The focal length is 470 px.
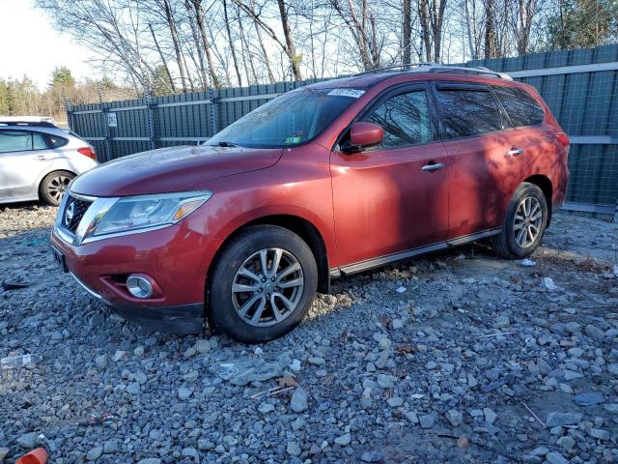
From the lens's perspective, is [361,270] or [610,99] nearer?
[361,270]

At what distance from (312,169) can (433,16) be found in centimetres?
1249

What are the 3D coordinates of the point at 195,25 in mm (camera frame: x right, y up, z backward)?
(-4481, 8143, -18406)

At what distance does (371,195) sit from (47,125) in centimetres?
765

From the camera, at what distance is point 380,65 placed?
13.6 metres

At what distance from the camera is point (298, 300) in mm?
3230

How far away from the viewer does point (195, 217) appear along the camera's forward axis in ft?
9.09

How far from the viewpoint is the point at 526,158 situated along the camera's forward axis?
4496mm

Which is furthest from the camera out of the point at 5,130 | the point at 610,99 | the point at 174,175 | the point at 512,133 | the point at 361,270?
the point at 5,130

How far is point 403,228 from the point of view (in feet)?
12.1

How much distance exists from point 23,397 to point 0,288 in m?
2.13

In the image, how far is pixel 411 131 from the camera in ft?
12.5

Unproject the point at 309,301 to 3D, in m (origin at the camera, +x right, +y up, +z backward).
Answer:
(0.00, -0.49, -3.28)

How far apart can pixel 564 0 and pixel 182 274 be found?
1675cm

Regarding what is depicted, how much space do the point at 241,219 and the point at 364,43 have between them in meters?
12.1

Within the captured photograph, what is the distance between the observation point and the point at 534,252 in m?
5.07

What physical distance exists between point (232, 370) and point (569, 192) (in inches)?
253

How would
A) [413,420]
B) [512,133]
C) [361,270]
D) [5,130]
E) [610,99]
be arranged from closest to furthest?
[413,420] < [361,270] < [512,133] < [610,99] < [5,130]

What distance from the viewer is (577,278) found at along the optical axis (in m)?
4.25

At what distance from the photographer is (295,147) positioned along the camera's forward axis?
327 centimetres

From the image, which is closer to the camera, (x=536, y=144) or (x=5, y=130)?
(x=536, y=144)

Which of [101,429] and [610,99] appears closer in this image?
[101,429]

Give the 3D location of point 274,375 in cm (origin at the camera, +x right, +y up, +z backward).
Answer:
(-20, -86, -279)
